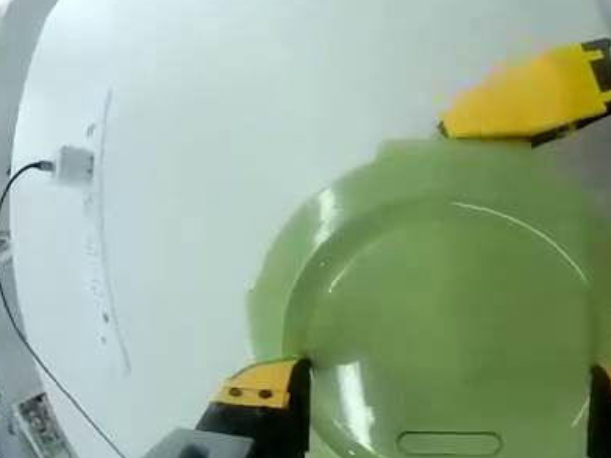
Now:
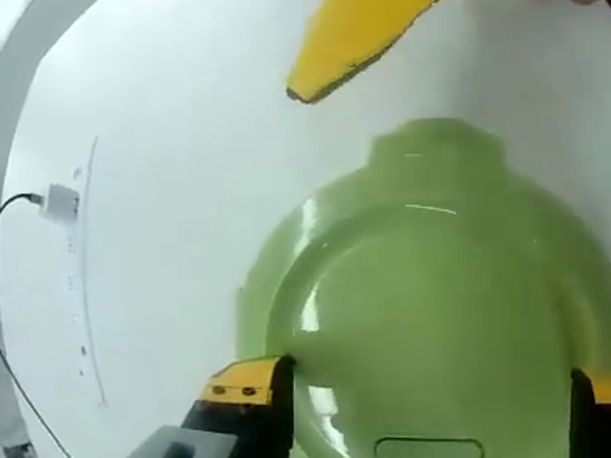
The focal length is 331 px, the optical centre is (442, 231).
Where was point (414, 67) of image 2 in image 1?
[489, 27]
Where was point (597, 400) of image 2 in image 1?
on the gripper
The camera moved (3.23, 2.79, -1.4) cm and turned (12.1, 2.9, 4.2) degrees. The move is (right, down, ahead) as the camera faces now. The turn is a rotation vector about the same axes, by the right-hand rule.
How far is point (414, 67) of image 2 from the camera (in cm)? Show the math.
Match in image 1: (489, 27)
Lens distortion: too large to triangulate
Estimated depth ~ 21.8 cm
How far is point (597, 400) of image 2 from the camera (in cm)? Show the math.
Match in image 1: it moves with the camera, so can't triangulate
Estimated depth ~ 8.2 cm
